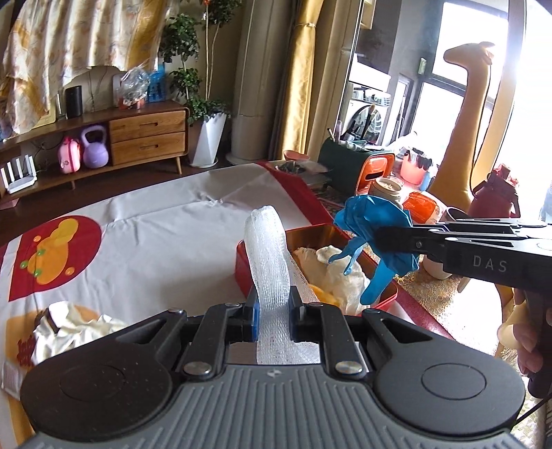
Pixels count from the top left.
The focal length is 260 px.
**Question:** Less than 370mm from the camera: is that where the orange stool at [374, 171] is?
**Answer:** Nope.

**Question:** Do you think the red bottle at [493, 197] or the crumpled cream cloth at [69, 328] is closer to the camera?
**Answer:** Measured from the camera, the closer of the red bottle at [493, 197] and the crumpled cream cloth at [69, 328] is the crumpled cream cloth.

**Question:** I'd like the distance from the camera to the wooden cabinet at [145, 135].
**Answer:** Looking through the camera, the wooden cabinet at [145, 135] is about 1404mm away.

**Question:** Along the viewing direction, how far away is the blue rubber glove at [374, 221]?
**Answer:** The distance between the camera and the blue rubber glove at [374, 221] comes out to 176mm.

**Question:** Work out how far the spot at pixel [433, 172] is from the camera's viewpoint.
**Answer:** From where the picture was taken, the spot at pixel [433, 172] is about 2360mm away.

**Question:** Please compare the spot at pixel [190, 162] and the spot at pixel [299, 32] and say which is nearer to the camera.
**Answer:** For the spot at pixel [190, 162] versus the spot at pixel [299, 32], closer to the camera is the spot at pixel [299, 32].

